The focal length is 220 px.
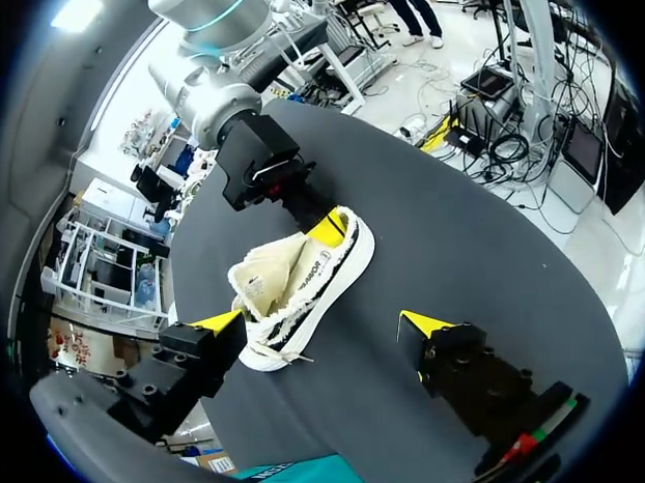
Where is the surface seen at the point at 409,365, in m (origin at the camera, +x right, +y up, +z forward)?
(0.094, -0.135, 0.198)

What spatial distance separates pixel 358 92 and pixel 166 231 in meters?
3.60

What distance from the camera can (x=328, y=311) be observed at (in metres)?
0.27

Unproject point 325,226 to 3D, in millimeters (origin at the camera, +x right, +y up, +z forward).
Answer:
(3, 17, 240)

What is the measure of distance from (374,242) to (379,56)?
1910 millimetres

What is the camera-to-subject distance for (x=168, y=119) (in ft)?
9.36

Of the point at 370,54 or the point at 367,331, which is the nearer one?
the point at 367,331

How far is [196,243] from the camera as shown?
1.860 feet

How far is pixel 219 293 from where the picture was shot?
1.393 feet

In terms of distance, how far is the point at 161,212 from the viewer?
2545 mm

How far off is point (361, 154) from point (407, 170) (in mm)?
84

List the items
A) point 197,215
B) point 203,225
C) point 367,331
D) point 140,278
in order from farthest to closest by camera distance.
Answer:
point 140,278, point 197,215, point 203,225, point 367,331

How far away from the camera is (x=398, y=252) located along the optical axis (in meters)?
0.25

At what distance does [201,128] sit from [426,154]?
0.29 metres

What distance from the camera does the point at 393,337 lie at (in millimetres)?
219

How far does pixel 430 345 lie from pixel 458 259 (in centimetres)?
16.8

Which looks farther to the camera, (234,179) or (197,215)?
(197,215)

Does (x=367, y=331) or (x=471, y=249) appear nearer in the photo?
(x=471, y=249)

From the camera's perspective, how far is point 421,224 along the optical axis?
0.24 metres

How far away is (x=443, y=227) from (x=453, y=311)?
95 millimetres

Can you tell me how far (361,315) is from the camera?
24.9 cm

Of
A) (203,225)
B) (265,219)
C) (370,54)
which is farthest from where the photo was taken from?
(370,54)

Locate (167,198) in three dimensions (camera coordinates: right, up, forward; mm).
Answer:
(-2255, 616, 2569)
